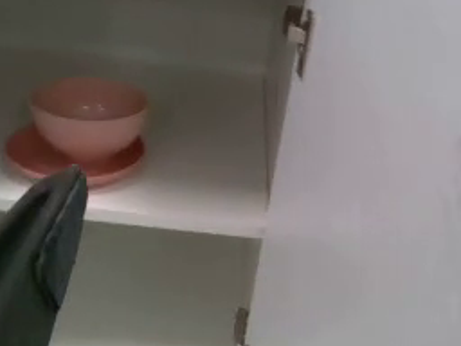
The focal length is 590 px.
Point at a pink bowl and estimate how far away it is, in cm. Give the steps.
Location: (107, 121)
Endpoints: (35, 119), (144, 119)
Size in pixels = 144 - 35 = 109 px
Physical size: about 12.4 cm
Depth = focal length * physical size / size in pixels = 590 * 12.4 / 109 = 67.1 cm
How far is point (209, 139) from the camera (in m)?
0.81
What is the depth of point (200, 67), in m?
1.00
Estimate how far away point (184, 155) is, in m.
0.77
